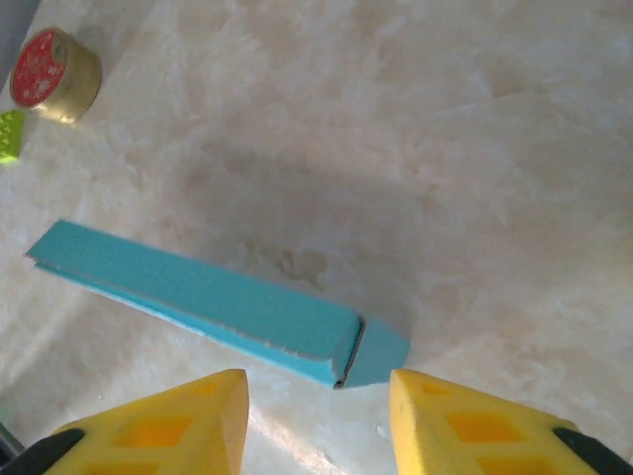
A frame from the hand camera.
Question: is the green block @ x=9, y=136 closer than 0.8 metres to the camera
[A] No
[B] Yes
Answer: [B]

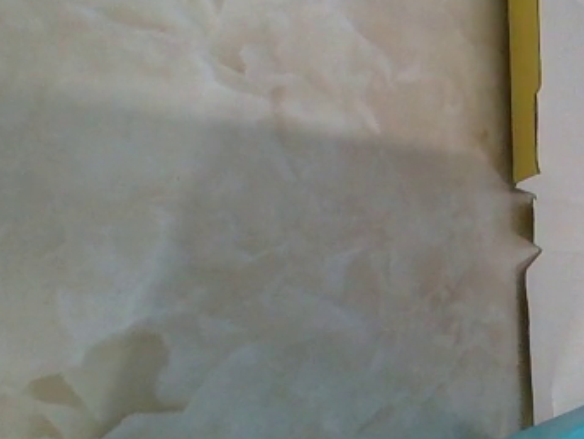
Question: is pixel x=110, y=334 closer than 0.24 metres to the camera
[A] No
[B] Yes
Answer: [B]

